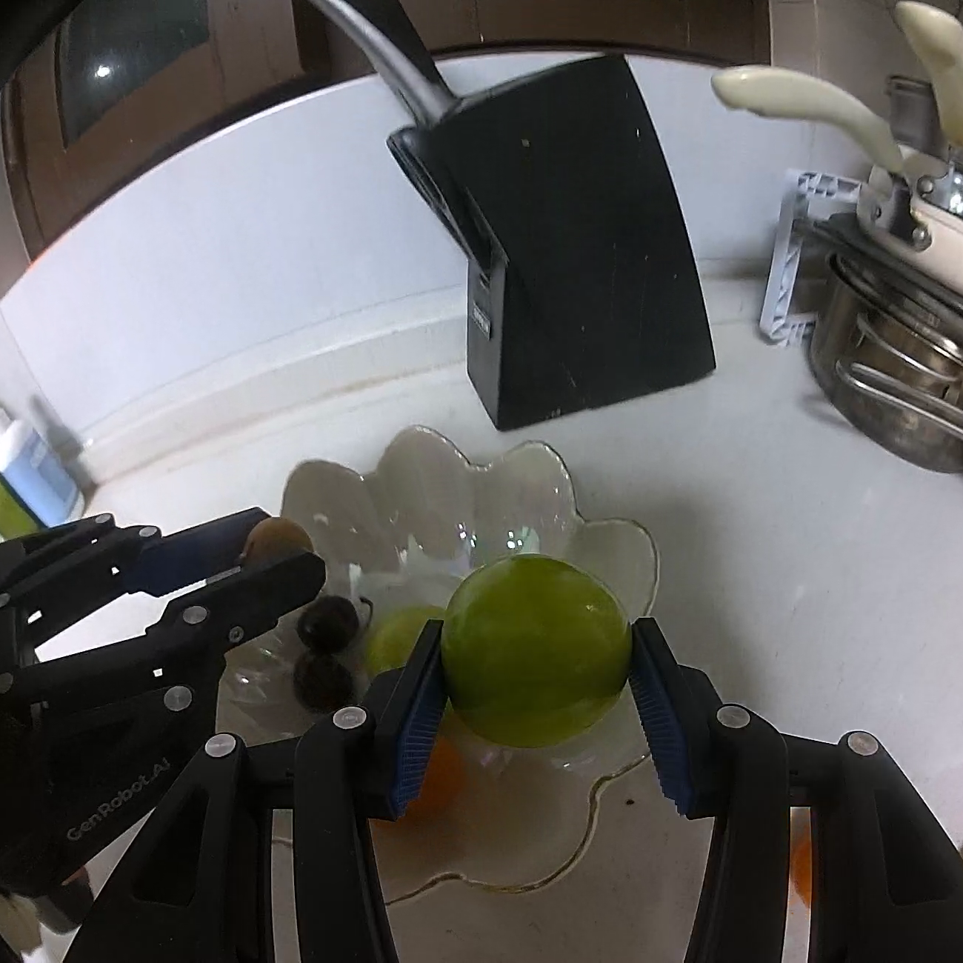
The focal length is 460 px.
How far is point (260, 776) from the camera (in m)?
0.061
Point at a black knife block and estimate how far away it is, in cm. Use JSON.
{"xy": [584, 309], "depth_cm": 24.7}
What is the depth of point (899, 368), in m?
0.223
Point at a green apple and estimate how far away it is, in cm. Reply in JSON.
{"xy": [534, 636], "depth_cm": 9.7}
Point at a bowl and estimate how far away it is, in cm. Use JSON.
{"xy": [398, 532], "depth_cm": 21.9}
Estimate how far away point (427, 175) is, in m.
0.171
